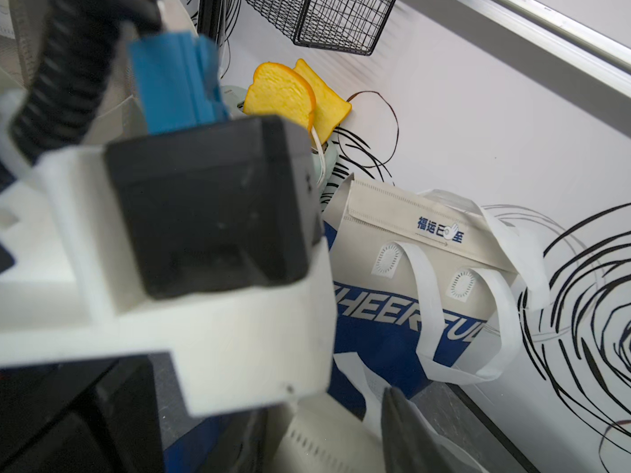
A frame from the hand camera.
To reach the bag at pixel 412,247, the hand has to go right.
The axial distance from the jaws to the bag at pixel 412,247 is 16 centimetres.
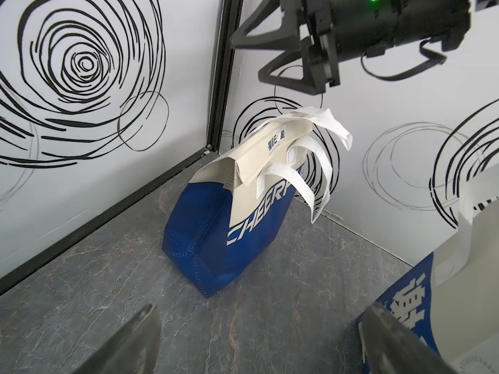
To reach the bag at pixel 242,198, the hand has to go left.
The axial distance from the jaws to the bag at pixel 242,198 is 15 centimetres.
